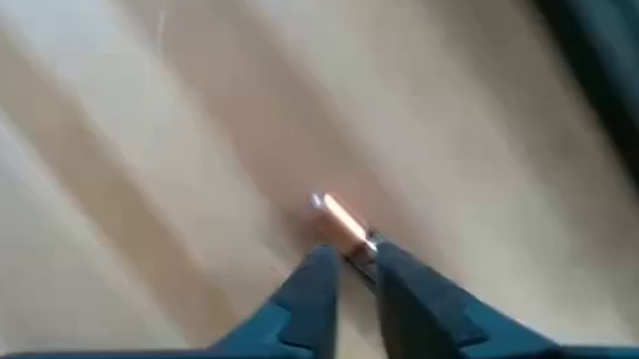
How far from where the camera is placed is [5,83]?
0.381 feet

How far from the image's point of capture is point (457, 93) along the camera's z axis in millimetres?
129

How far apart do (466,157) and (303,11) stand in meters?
0.06

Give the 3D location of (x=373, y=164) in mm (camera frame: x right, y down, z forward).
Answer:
(16, -5, 128)

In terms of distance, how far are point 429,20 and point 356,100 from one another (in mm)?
31

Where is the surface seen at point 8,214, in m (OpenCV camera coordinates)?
(-0.087, 0.010, 0.120)

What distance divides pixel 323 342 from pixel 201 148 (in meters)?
0.08

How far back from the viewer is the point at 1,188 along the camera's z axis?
0.390 ft

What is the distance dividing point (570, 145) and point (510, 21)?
0.04m

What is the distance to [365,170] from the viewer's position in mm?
128

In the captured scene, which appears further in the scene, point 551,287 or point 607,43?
point 551,287

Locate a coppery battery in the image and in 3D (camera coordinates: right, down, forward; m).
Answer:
(343, 224), at (0.007, 0.013, 0.130)

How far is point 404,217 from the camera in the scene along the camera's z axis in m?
0.13

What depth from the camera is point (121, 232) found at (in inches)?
4.85

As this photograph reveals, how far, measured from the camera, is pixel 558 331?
0.14 m

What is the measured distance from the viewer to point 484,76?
129mm

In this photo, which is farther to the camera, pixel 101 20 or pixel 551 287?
pixel 551 287
